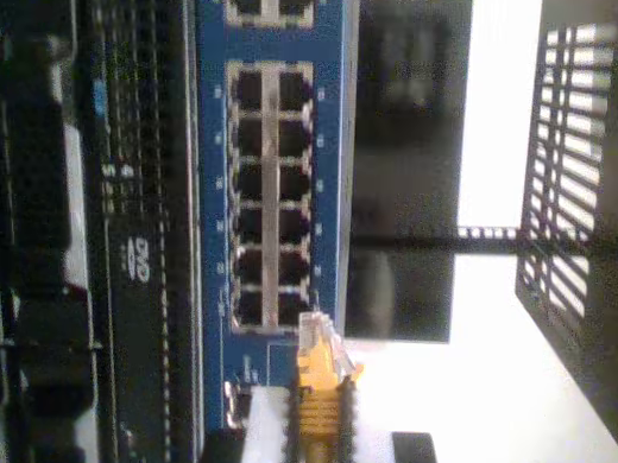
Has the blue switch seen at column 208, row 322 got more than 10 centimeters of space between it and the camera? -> Yes
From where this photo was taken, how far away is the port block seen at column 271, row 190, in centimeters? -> About 22.6 centimeters
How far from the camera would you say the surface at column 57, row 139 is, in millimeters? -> About 212 millimeters
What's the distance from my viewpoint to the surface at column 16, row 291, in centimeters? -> About 22.7 centimeters
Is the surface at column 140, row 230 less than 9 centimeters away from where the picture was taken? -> No
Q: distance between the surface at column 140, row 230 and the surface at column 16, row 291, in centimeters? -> About 4.4 centimeters
